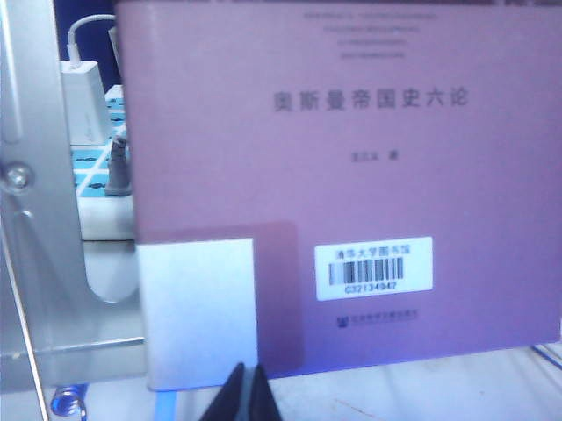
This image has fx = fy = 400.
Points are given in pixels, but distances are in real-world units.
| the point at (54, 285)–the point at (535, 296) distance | 169 millimeters |
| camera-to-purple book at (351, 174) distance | 109 millimeters |
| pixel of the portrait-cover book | no portrait-cover book visible |
